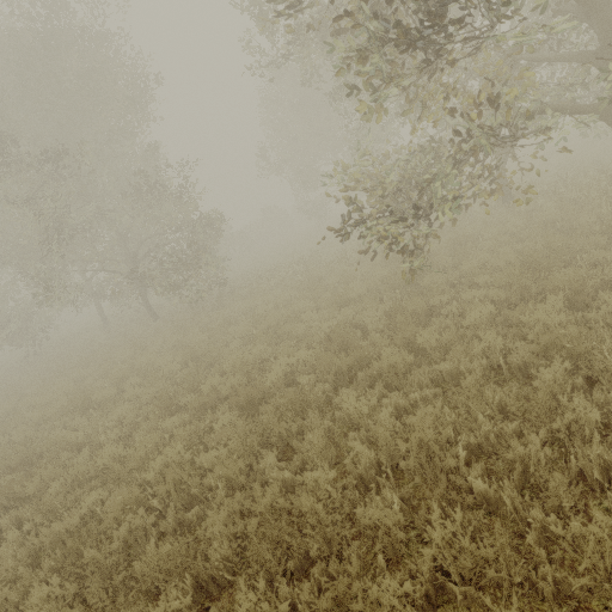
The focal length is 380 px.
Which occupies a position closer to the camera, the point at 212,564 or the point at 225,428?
the point at 212,564

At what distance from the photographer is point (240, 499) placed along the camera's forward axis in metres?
4.65

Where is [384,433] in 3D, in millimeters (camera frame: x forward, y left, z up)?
(4696, -959, -1534)

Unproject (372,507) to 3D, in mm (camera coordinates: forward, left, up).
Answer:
(4131, -709, -2118)

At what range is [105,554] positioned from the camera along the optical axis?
496 centimetres

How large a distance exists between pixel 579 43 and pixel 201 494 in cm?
1198

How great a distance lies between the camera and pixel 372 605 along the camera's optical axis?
123 inches

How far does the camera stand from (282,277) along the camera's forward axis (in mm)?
15508

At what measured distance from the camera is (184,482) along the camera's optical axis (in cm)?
598

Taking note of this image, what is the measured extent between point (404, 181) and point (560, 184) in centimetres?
822

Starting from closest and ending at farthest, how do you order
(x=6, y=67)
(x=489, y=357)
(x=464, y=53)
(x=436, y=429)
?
(x=436, y=429), (x=489, y=357), (x=464, y=53), (x=6, y=67)

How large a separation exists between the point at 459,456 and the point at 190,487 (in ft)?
12.3

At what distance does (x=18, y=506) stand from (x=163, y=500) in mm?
3588

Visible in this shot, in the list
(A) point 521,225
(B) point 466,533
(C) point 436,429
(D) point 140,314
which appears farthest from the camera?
(D) point 140,314

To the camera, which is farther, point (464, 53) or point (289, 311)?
point (289, 311)

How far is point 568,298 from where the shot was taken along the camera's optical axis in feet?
20.1

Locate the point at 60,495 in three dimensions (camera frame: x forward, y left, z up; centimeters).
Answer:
(642, 392, -302)

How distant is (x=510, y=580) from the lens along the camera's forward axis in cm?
307

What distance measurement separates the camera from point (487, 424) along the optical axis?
4.29 m

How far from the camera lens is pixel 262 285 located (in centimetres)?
1609

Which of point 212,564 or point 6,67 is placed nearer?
point 212,564

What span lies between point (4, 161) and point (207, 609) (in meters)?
13.8

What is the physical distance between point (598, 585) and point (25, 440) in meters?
11.6
